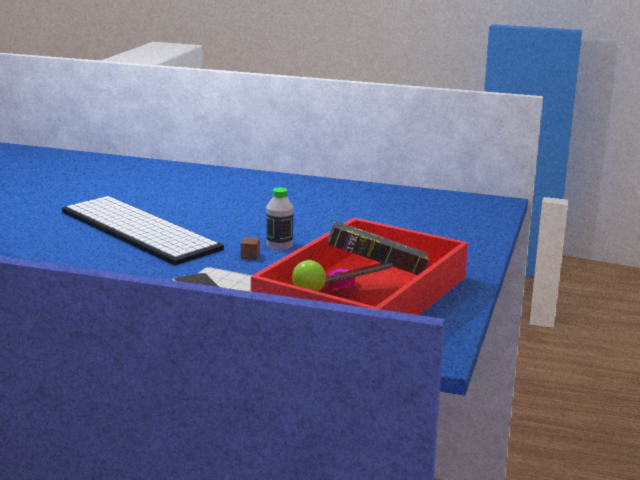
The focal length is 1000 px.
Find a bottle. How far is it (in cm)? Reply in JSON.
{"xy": [279, 221], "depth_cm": 211.2}
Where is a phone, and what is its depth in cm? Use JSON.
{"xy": [357, 272], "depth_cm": 186.6}
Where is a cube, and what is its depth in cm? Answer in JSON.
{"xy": [250, 248], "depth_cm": 207.0}
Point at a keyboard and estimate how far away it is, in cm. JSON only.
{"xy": [143, 230], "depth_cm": 218.0}
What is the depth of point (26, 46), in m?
5.286
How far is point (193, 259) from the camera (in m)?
2.071
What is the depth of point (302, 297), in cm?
175.4
